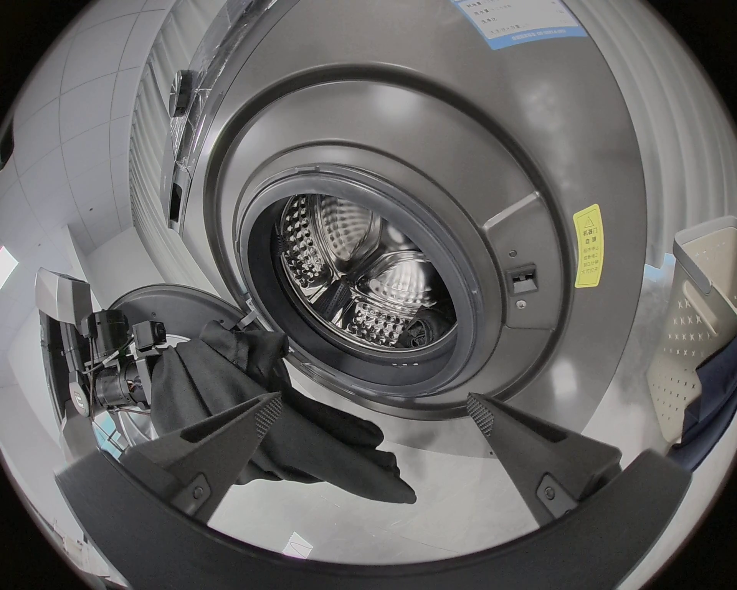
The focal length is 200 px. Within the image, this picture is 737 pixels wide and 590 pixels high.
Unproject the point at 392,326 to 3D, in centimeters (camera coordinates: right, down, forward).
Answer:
(6.3, 8.4, 52.2)

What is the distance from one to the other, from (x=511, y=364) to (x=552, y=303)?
0.080 m

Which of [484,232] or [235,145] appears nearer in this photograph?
[484,232]

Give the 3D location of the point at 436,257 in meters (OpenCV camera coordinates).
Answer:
(0.047, -0.027, 0.136)

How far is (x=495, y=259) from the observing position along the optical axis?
4.80 inches

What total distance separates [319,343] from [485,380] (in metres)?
0.281

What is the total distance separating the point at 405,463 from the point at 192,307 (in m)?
0.595

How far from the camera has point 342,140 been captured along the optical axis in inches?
4.59

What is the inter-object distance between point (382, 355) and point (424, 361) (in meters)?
0.087

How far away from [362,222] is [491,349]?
39.7cm

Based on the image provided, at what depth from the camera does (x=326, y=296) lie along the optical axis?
535 millimetres

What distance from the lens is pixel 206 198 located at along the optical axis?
0.654 feet

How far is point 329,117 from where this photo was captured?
0.107 metres

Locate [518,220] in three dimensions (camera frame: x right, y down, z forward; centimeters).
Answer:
(9.1, -4.5, 10.0)

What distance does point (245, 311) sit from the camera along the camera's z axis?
342 millimetres

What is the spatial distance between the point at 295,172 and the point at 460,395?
0.989ft

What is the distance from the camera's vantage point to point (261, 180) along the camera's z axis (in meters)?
0.162

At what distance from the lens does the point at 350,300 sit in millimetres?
602

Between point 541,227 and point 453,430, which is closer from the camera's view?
point 541,227

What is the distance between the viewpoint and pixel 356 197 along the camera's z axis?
0.435 ft

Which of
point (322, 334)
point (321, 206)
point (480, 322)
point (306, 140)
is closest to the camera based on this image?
point (306, 140)

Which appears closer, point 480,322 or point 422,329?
point 480,322

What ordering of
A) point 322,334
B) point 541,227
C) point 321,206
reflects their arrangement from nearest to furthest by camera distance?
point 541,227 → point 322,334 → point 321,206
